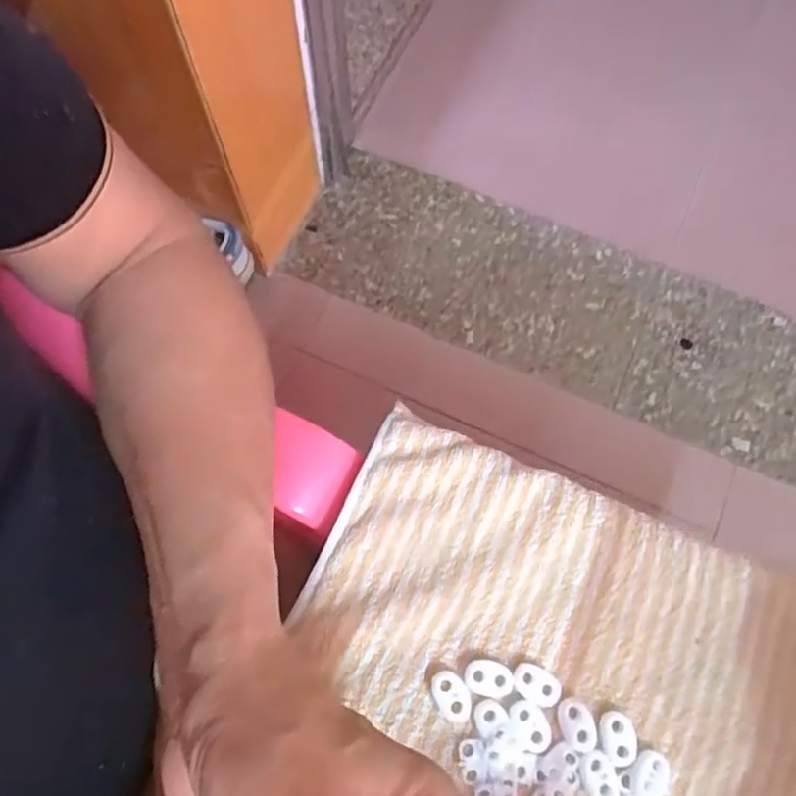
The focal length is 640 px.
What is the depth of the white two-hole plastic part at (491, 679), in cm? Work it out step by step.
Edges: (463, 679), (513, 679)
True size ~ 2.3 cm
Apparent size = 513 - 463 = 50 px
Distance from the camera = focal length * true size / apparent size = 640 * 2.3 / 50 = 29.4 cm
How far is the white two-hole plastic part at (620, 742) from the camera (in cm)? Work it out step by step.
Edges: (611, 710), (625, 767)
True size ~ 2.7 cm
Apparent size = sqrt((625 - 611)**2 + (767 - 710)**2) = 59 px
Distance from the camera = focal length * true size / apparent size = 640 * 2.7 / 59 = 29.3 cm
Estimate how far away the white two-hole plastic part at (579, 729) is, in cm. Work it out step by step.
Edges: (566, 698), (586, 753)
True size ~ 2.7 cm
Apparent size = sqrt((586 - 566)**2 + (753 - 698)**2) = 59 px
Distance from the camera = focal length * true size / apparent size = 640 * 2.7 / 59 = 29.3 cm
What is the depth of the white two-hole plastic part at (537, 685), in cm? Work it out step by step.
Edges: (513, 671), (560, 698)
True size ~ 2.5 cm
Apparent size = sqrt((560 - 513)**2 + (698 - 671)**2) = 54 px
Distance from the camera = focal length * true size / apparent size = 640 * 2.5 / 54 = 29.6 cm
